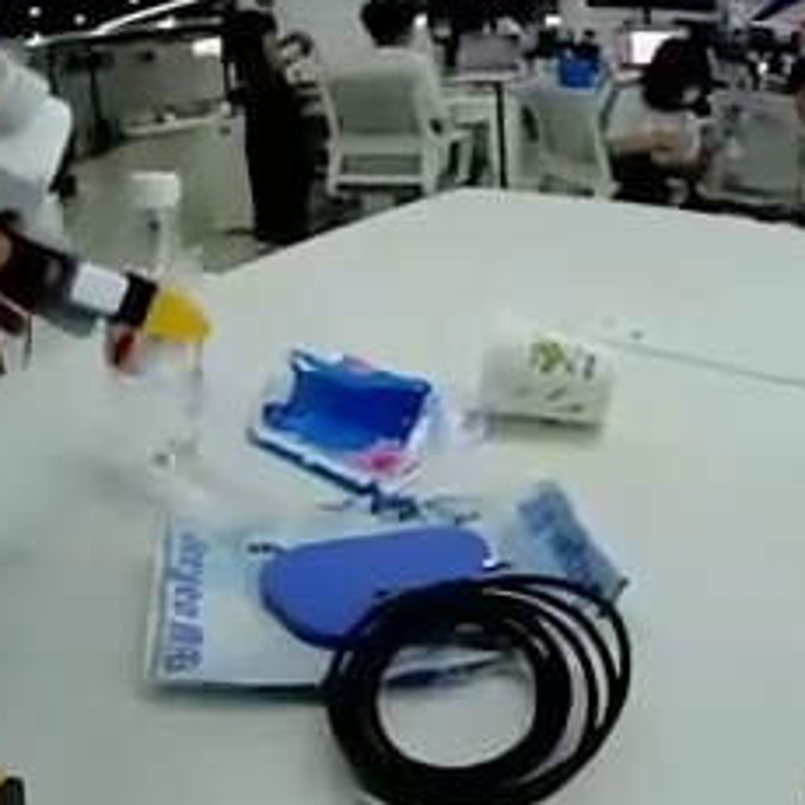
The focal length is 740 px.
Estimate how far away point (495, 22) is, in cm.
330.5
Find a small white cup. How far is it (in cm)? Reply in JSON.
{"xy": [544, 372], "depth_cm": 46.2}
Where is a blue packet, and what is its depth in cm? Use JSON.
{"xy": [348, 411], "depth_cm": 47.6}
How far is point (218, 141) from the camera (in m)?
4.539
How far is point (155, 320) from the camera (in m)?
0.366
